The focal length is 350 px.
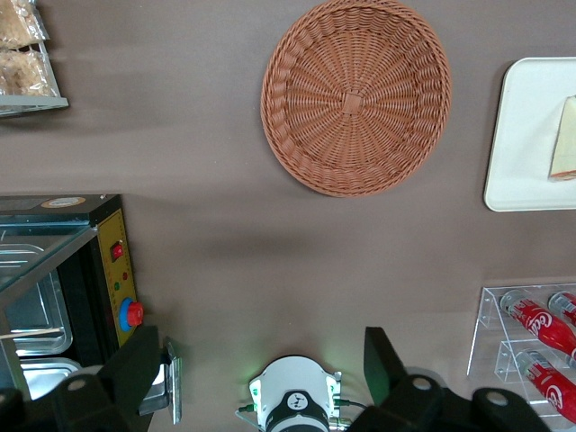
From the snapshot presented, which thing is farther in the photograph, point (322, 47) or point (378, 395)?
point (322, 47)

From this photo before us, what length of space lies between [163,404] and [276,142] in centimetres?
55.1

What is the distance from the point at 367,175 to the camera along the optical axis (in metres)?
0.60

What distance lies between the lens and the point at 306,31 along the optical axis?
511 mm

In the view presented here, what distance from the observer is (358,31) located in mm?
534

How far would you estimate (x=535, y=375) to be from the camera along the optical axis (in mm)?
610

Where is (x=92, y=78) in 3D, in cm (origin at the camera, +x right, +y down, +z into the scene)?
(-31.3, -22.4, 54.7)

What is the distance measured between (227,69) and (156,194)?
0.804 ft

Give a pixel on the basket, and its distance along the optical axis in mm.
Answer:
(355,95), 569 mm

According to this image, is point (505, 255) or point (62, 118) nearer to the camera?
point (62, 118)

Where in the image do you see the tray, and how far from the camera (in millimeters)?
(531, 134), 618 millimeters

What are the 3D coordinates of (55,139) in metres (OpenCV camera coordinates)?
(-0.389, -0.134, 0.573)

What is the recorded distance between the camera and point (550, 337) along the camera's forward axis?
59.7cm

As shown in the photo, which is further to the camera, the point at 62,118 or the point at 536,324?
the point at 536,324

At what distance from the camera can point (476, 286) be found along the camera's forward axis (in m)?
0.72

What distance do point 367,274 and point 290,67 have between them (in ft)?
1.33

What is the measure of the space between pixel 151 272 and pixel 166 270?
29 mm

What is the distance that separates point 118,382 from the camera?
0.11 metres

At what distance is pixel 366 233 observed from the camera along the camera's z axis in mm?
663

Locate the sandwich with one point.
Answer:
(563, 139)
